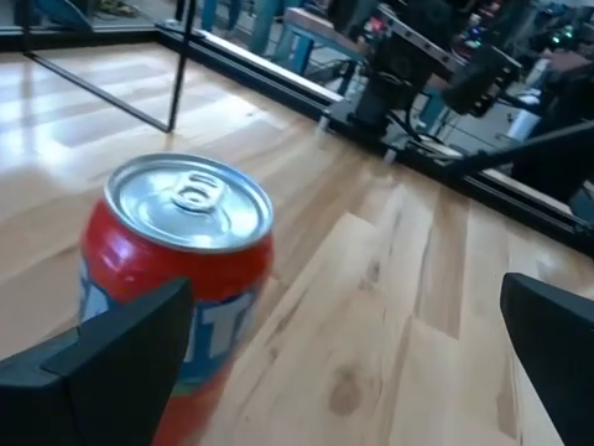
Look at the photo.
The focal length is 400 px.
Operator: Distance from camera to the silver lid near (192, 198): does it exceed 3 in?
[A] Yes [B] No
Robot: A
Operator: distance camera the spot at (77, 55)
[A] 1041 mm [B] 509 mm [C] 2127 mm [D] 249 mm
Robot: B
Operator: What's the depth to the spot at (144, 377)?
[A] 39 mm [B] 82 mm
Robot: B
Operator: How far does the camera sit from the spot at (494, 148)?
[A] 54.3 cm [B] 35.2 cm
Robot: A
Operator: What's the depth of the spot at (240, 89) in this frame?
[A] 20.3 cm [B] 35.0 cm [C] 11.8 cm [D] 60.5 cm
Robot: D
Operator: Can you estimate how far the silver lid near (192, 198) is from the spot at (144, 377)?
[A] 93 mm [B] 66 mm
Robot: B
